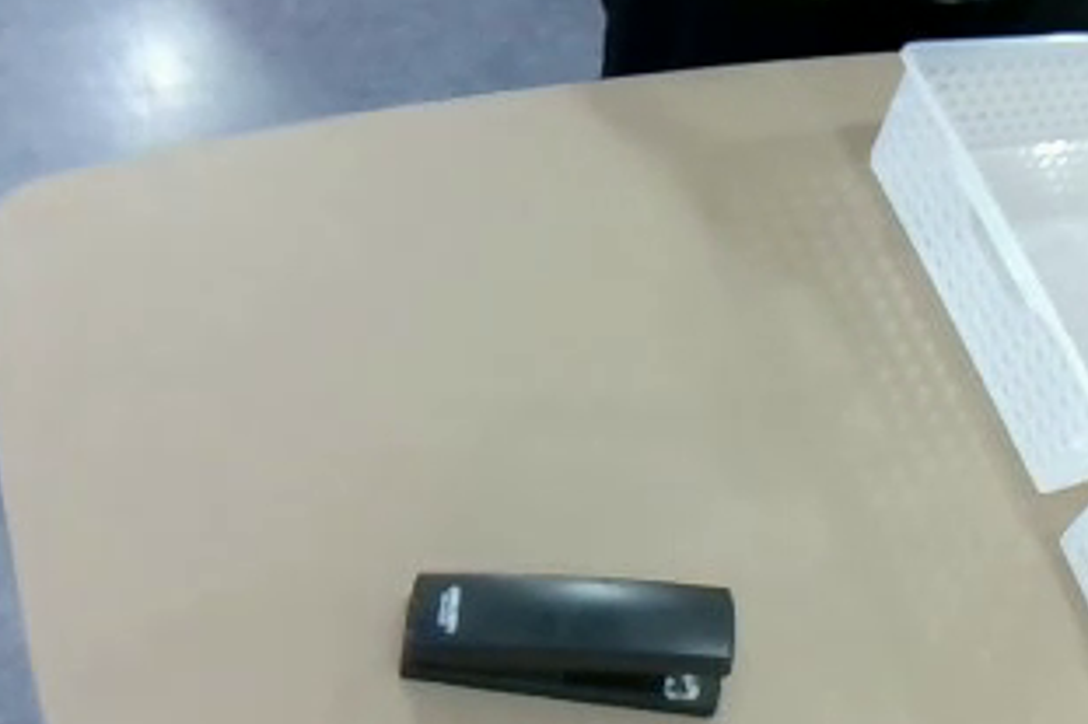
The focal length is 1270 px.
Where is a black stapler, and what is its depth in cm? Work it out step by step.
Position in the image: (582, 641)
Edges: (406, 616), (733, 655)
Apparent size = sqrt((733 - 406)^2 + (655 - 616)^2) = 329 px
Actual size: about 11.3 cm
Distance = focal length * actual size / apparent size = 1270 * 11.3 / 329 = 43.6 cm
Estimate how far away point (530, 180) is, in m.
0.560
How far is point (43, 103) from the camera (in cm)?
156.6
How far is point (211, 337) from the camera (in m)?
0.493
